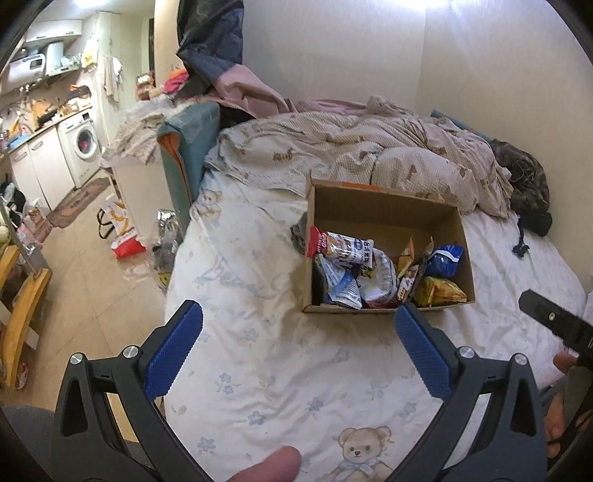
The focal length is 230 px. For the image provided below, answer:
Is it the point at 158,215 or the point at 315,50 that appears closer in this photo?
the point at 158,215

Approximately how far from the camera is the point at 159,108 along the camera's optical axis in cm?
67.3

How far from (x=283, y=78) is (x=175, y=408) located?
69.80 inches

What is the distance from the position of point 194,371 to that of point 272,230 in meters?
0.332

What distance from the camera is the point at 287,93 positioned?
1.417m

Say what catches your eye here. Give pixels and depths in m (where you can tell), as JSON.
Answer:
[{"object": "open cardboard box", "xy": [385, 207], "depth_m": 0.382}, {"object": "crumpled beige duvet", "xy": [370, 148], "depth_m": 0.657}, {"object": "yellow bag", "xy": [439, 291], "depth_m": 0.308}, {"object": "washing machine", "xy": [83, 148]}, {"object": "wooden chair", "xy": [22, 307]}, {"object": "red-and-white packet", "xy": [339, 244], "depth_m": 0.308}]

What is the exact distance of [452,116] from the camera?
120.4 cm

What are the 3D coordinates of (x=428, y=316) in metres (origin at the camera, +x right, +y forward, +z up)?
(0.239, 0.353, -0.144)

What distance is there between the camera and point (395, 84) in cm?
140.0

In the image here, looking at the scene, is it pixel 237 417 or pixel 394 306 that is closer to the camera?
pixel 237 417

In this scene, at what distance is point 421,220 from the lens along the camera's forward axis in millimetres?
412

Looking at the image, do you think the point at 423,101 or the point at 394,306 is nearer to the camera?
the point at 394,306

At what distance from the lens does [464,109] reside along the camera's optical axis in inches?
42.51

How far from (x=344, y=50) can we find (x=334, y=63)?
146mm

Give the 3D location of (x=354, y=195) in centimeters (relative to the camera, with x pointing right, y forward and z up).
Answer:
(9.1, 36.0, 6.8)

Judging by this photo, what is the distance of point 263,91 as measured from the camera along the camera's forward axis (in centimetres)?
91.9

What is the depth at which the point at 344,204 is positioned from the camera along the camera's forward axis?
0.386 m

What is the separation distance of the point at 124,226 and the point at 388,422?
4.584ft
